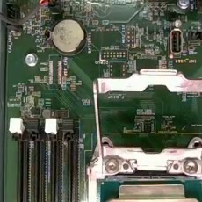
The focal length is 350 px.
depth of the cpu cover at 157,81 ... 16.3 centimetres
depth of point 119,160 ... 20.8 centimetres
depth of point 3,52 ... 22.1 centimetres
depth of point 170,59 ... 21.1 centimetres
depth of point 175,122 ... 21.0 centimetres
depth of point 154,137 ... 21.1 centimetres
